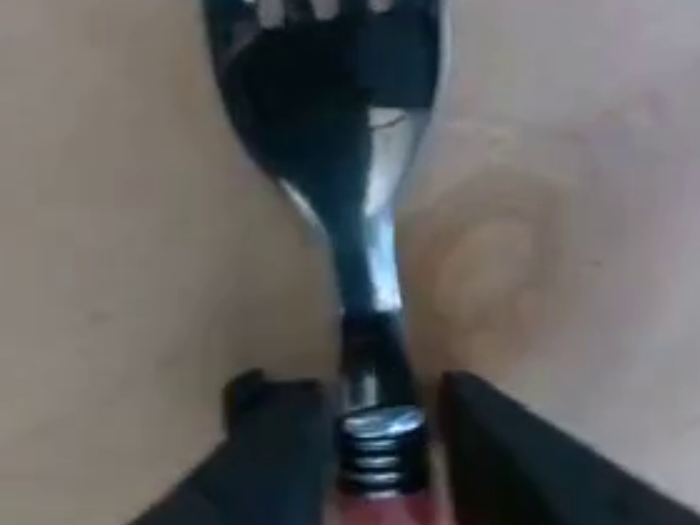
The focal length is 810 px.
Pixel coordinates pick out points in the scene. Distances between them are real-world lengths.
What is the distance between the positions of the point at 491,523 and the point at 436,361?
0.068 ft

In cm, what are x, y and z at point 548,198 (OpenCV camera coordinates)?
(2.2, -0.7, 9.1)

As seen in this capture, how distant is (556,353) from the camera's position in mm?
99

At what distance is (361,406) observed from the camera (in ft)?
0.300

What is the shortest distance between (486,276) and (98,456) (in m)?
0.051

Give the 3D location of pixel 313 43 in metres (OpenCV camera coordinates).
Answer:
(-0.004, -0.022, 0.082)

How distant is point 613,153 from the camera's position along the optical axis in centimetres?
9.0

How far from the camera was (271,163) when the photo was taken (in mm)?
84

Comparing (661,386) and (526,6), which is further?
(661,386)

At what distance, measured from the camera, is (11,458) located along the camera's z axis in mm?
103

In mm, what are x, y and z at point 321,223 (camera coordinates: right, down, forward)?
(-3, -4, 86)

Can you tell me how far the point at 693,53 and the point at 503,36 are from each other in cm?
2.1

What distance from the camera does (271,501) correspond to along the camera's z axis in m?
0.071

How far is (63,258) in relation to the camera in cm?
8.9

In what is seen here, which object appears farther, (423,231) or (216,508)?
(423,231)

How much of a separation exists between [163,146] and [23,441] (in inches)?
1.77

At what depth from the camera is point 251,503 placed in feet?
0.225

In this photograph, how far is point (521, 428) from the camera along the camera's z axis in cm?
8.5

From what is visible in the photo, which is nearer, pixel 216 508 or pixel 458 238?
pixel 216 508

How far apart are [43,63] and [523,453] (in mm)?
64

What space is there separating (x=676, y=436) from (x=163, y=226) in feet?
0.231
